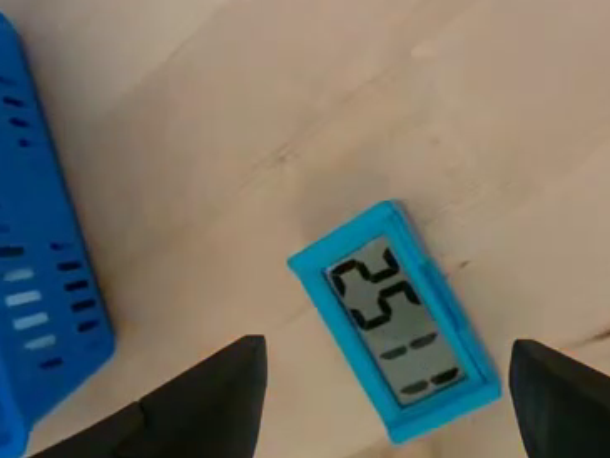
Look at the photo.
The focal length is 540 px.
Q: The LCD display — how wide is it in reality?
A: 0.037 m.
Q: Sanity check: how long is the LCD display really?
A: 0.062 m.
